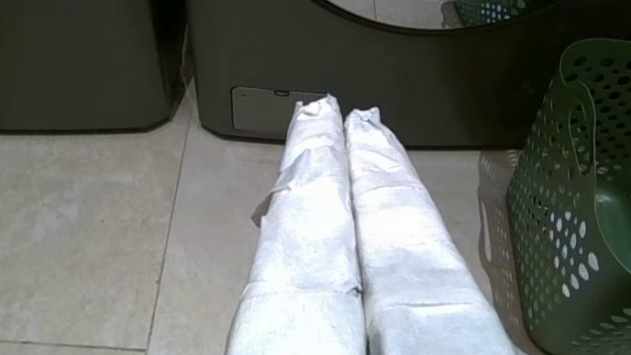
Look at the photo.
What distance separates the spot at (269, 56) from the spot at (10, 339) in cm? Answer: Approx. 56.6 centimeters.
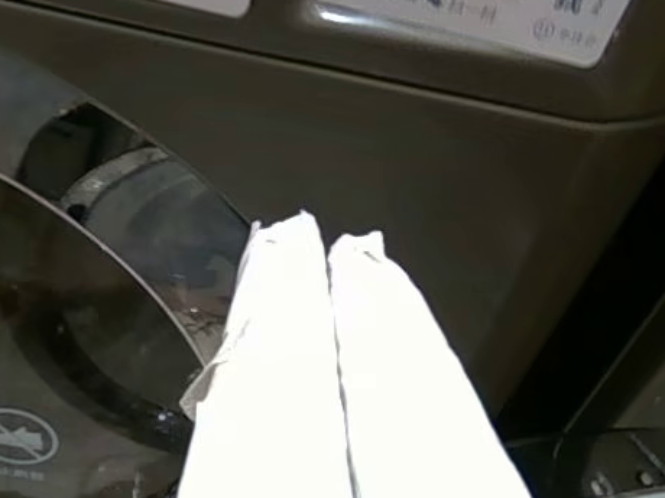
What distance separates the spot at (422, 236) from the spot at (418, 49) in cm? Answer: Approx. 9.3 centimeters.
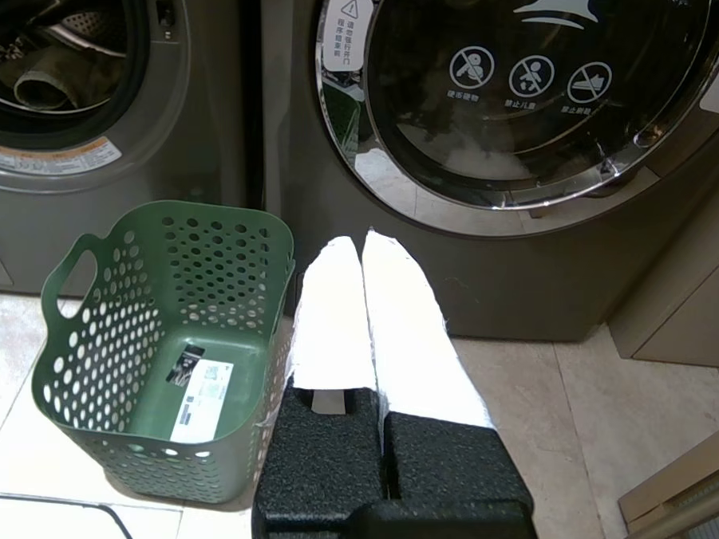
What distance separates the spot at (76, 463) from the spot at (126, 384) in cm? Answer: Approx. 14.5 centimeters.
